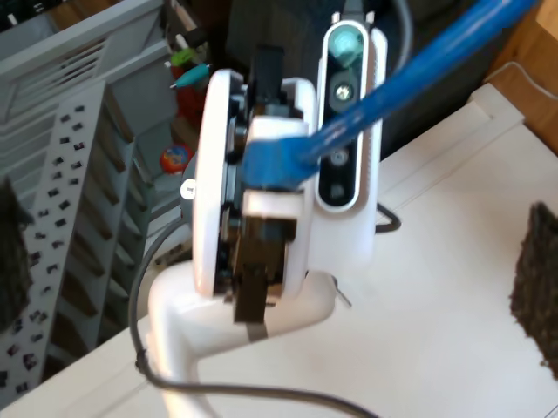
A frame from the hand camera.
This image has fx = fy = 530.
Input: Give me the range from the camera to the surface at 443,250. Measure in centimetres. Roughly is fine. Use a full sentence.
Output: The surface at 443,250 lies at roughly 155 centimetres from the camera.
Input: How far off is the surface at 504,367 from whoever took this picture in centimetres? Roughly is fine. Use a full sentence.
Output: The picture puts the surface at 504,367 at a depth of 137 centimetres.
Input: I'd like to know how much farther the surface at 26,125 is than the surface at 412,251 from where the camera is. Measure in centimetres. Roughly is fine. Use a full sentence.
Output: The camera's distance to the surface at 26,125 is greater than its distance to the surface at 412,251 by 188 centimetres.
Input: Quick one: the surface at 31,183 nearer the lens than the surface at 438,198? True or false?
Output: False.
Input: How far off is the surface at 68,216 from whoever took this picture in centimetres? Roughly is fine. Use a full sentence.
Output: The distance from the camera to the surface at 68,216 is 318 centimetres.
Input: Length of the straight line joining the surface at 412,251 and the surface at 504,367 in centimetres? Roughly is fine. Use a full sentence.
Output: Taking depth into account, the surface at 412,251 and the surface at 504,367 are 38 centimetres apart.
